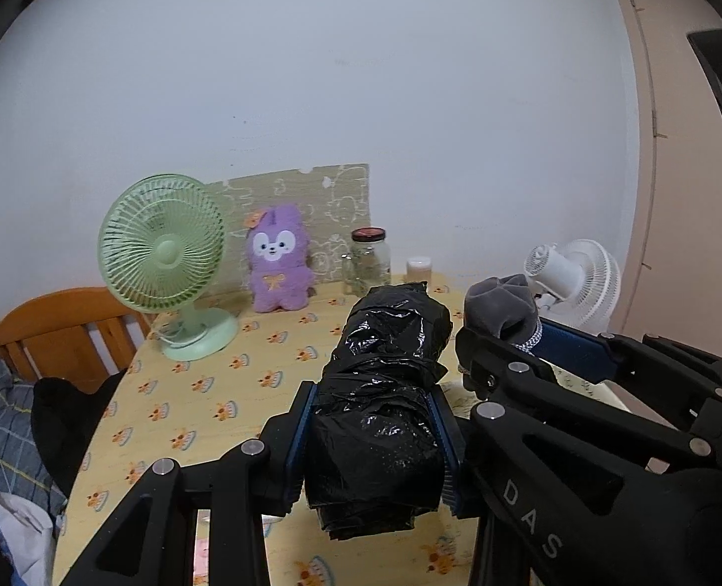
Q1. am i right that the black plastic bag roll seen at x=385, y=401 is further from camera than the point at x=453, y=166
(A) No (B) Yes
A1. (A) No

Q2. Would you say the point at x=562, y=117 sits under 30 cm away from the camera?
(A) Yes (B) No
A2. (B) No

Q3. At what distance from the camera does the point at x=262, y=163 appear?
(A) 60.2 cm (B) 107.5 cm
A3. (A) 60.2 cm

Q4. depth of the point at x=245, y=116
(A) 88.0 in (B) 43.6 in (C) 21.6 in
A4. (C) 21.6 in

